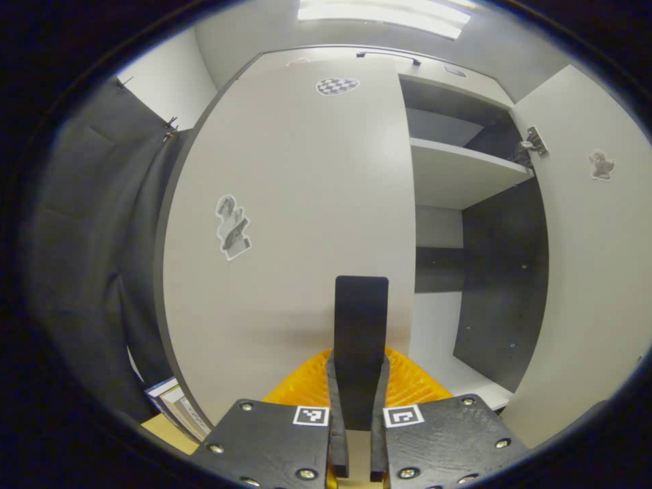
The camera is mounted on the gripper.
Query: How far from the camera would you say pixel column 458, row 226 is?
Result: Roughly 0.471 metres.
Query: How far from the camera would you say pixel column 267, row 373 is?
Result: Roughly 0.155 metres.
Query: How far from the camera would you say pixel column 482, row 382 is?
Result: Roughly 0.274 metres.
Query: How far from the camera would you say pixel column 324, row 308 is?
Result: Roughly 0.157 metres.
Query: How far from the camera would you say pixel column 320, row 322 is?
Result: Roughly 0.156 metres.
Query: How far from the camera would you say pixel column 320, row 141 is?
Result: Roughly 0.181 metres.
